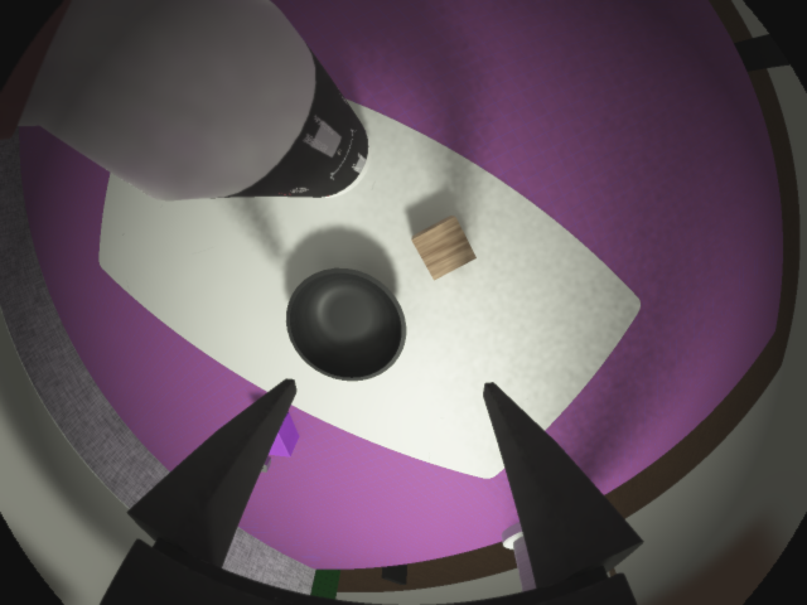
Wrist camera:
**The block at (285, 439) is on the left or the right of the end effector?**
left

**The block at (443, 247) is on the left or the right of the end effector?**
right

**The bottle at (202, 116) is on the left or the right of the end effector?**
left

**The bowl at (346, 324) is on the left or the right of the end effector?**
left

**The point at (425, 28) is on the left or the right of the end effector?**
right

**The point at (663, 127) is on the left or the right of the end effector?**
right

